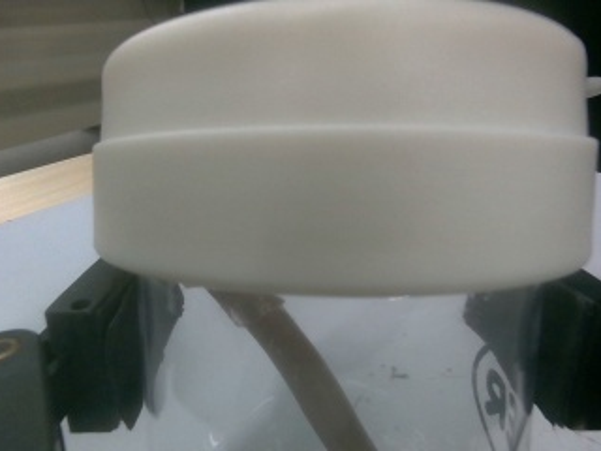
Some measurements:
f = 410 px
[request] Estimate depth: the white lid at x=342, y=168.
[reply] ~2.0 in
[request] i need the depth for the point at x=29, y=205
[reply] ~11.5 in
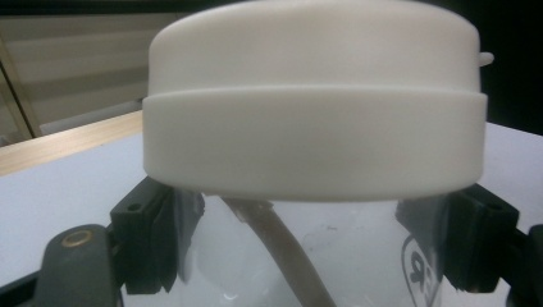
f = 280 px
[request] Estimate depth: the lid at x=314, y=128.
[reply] ~2.0 in
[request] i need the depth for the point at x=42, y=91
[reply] ~45.2 in
